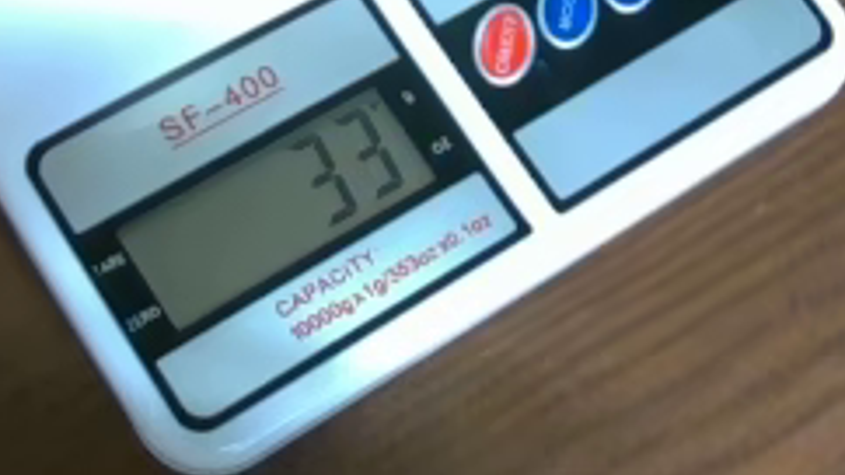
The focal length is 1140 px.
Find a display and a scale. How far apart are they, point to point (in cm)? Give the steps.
Display: pixel (309, 190), depth ≈ 19.0 cm
Scale: pixel (347, 36), depth ≈ 19.7 cm
Offset across the image ≈ 2.8 cm
Depth offset = 19.7 − 19.0 = 0.7 cm
Total distance = √(offset across the image² + depth offset²) = √(2.8² + 0.7²) = 2.9 cm
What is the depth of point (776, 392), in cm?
20.1
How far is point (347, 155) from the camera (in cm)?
19.2
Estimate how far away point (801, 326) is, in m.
0.205
